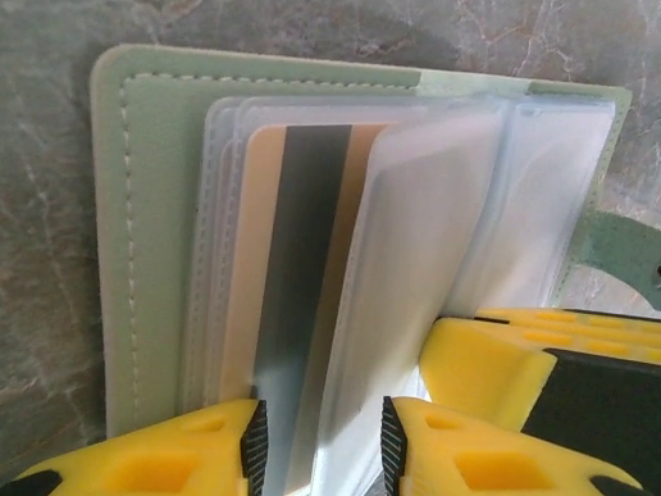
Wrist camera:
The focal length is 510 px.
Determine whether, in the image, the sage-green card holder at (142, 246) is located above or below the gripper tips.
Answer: Above
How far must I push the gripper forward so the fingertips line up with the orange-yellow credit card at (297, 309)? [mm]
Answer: 9 mm
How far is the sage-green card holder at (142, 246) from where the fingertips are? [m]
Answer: 0.047 m
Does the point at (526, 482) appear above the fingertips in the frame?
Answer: No
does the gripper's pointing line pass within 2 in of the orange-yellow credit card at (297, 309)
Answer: Yes
